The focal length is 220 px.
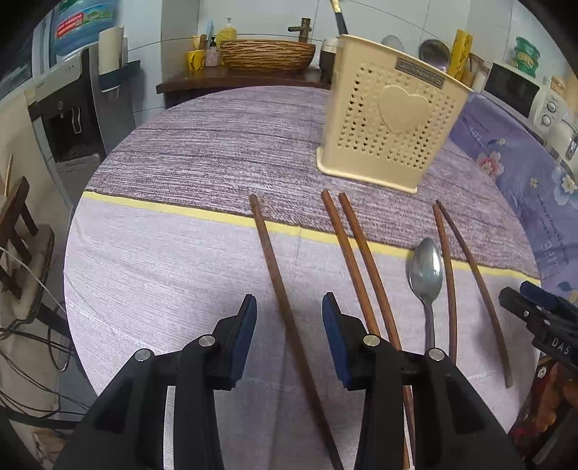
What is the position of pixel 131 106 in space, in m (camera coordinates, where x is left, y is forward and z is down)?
(0.665, 0.617, -0.571)

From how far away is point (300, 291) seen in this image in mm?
149

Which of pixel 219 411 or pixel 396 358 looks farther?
pixel 219 411

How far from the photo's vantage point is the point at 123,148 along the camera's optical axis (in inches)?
9.54

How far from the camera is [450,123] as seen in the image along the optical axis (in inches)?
6.30

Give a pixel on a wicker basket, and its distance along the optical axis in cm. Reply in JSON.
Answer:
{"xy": [267, 54], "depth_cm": 54.6}

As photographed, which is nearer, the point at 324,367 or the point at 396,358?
the point at 396,358

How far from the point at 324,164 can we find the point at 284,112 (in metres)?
0.195

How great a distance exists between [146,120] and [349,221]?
0.980 meters

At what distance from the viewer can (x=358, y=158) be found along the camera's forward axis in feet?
0.722

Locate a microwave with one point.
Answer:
(513, 87)

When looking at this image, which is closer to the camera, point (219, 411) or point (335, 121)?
point (219, 411)

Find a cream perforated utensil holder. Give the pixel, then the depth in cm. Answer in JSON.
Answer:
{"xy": [390, 119], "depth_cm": 17.5}

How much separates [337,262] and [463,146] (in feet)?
3.198

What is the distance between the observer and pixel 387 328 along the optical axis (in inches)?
5.35

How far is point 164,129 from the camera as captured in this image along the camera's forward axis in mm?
281

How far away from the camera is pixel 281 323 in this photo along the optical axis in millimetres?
134

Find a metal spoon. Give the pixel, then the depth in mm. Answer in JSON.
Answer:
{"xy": [426, 275], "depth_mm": 154}

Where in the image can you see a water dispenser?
[72, 109]

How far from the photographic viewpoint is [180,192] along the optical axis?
19.5 cm

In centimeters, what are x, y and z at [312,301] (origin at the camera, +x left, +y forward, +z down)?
(-1.5, 14.5, 4.0)

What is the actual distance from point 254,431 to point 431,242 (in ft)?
0.627
